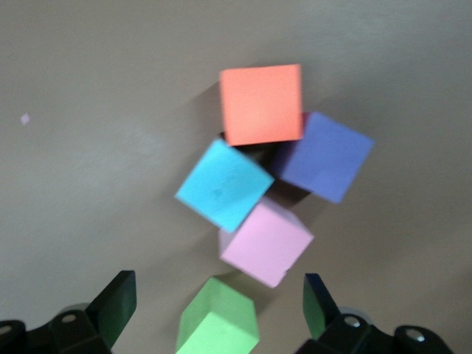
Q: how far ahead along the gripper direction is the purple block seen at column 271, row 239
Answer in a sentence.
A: For the fingertips to be even with the purple block seen at column 271, row 239, the arm must advance 8.8 cm.
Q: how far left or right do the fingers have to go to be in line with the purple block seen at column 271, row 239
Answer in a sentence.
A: The lateral offset of the purple block seen at column 271, row 239 from the gripper fingertips is 3.9 cm right.
